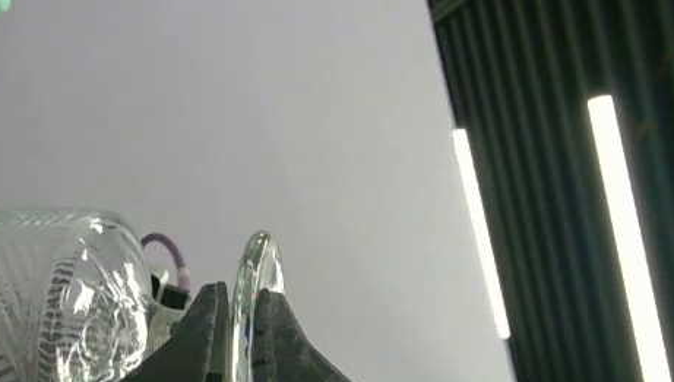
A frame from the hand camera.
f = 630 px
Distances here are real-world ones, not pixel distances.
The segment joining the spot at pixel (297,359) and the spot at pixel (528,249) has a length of 288.6 centimeters.
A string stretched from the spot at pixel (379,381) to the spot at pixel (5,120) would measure 66.9 centimeters.
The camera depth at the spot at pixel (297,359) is 9.3 centimeters.
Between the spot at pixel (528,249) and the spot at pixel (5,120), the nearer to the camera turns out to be the spot at pixel (5,120).
